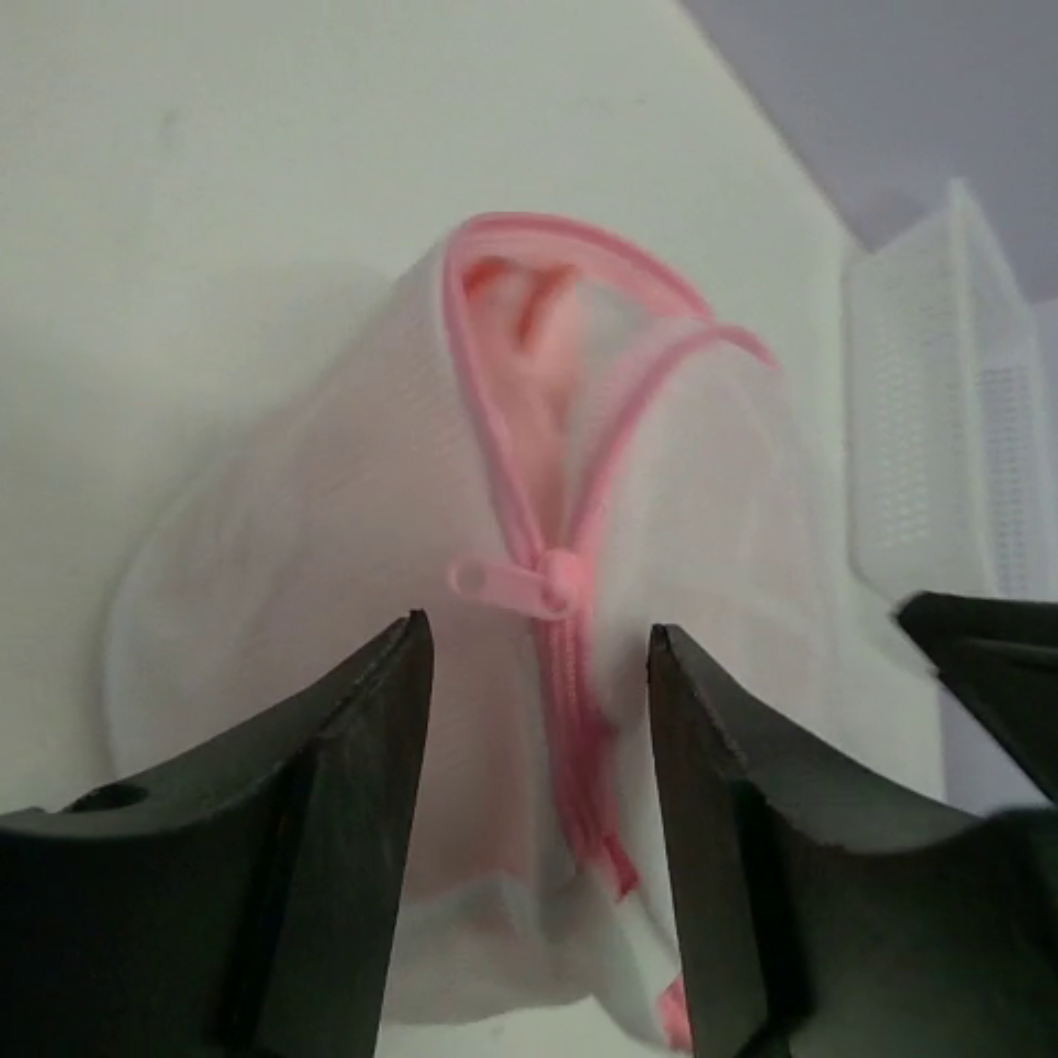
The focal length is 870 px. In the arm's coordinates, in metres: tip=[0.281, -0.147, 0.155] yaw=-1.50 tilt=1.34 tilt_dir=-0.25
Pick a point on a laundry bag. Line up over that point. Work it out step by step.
Laundry bag: at (554, 461)
Where the gripper would land: (172, 685)
Gap right in the picture: about 0.014 m
Gap up in the picture: about 0.039 m
Picture right, in the arm's axes = (cos(yaw), sin(yaw)) = (cos(-1.50), sin(-1.50)) = (0.071, -0.997)
Picture up, in the arm's axes = (-sin(yaw), cos(yaw)) = (0.997, 0.071)
Move = gap right * picture right + gap up * picture up = 0.014 * (0.071, -0.997) + 0.039 * (0.997, 0.071) = (0.040, -0.011) m
Goal = tip + move = (0.281, -0.147) + (0.040, -0.011) = (0.321, -0.158) m
Distance to move = sqrt(0.040^2 + (-0.011)^2) = 0.041 m
Lined up to begin with (within 0.02 m)? 0.041 >= 0.02, so no
